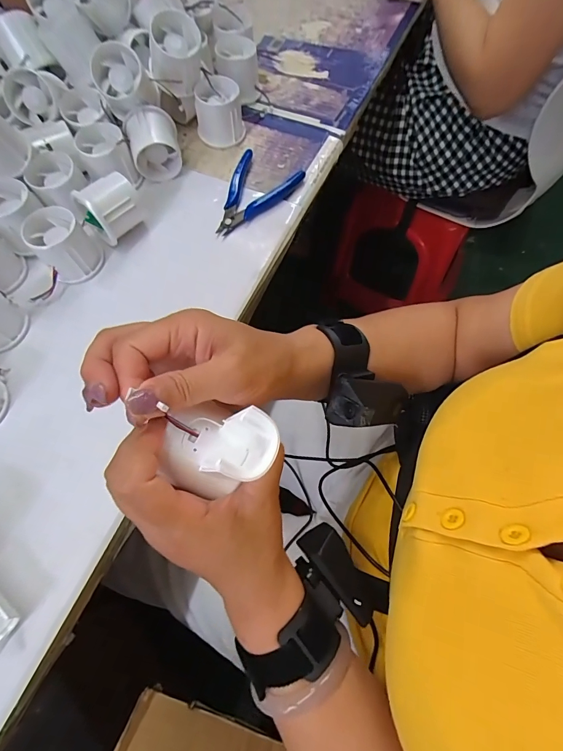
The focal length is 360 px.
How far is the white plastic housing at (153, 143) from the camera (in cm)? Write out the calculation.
Edge pixels: (142, 105), (166, 180)
Real size ≈ 8.9 cm
Size in the image = √((166 − 142)² + (180 − 105)²) = 79 px
Distance = focal length × real size / size in the image = 360 × 8.9 / 79 = 40.6 cm
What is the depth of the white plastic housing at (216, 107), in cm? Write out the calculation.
Edge pixels: (215, 75), (223, 148)
Real size ≈ 8.9 cm
Size in the image = √((223 − 215)² + (148 − 75)²) = 73 px
Distance = focal length × real size / size in the image = 360 × 8.9 / 73 = 43.9 cm
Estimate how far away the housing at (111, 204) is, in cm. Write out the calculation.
Edge pixels: (72, 192), (118, 242)
Real size ≈ 7.1 cm
Size in the image = √((118 − 72)² + (242 − 192)²) = 68 px
Distance = focal length × real size / size in the image = 360 × 7.1 / 68 = 37.6 cm
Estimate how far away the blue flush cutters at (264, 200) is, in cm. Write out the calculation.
Edge pixels: (251, 150), (218, 235)
Real size ≈ 10.3 cm
Size in the image = √((251 − 218)² + (235 − 150)²) = 91 px
Distance = focal length × real size / size in the image = 360 × 10.3 / 91 = 40.7 cm
